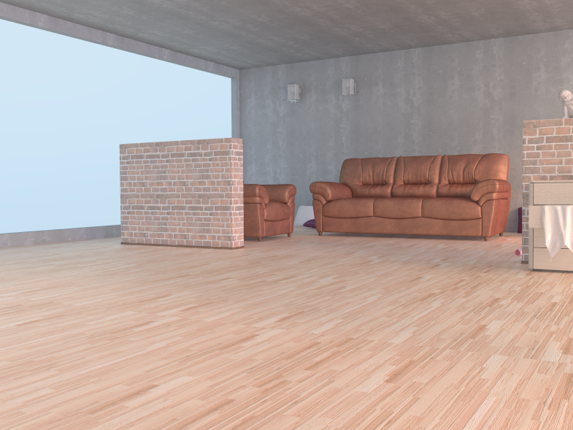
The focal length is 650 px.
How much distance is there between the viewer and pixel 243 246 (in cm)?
628

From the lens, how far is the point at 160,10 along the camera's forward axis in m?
6.80

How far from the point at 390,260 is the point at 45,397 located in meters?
3.70

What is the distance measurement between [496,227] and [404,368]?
540 cm

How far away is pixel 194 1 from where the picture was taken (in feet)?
21.3

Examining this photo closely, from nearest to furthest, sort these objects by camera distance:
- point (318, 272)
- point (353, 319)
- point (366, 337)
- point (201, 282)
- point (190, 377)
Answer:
point (190, 377) < point (366, 337) < point (353, 319) < point (201, 282) < point (318, 272)

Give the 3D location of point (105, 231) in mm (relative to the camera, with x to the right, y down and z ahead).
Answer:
(-2180, 202, 7703)

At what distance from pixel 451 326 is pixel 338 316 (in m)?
0.49

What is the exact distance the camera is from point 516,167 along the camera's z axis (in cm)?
838

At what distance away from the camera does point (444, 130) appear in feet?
28.8

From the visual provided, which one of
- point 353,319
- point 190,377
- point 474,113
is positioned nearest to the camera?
point 190,377

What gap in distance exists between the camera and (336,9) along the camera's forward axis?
6.92 metres

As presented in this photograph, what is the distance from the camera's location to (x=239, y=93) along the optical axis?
1029 cm

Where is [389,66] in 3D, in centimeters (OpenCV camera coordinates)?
(143, -208, 912)

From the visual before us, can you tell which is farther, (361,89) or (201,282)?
(361,89)

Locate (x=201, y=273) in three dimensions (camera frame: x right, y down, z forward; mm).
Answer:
(-583, 399, 4397)

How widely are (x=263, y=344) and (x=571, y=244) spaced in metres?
2.56

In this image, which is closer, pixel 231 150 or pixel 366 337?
pixel 366 337

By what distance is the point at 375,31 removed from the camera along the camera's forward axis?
793 centimetres

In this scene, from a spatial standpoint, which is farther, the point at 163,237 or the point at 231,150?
the point at 163,237

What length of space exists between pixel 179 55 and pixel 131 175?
9.44 feet

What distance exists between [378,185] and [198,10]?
3042 millimetres

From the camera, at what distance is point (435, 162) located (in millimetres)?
7884
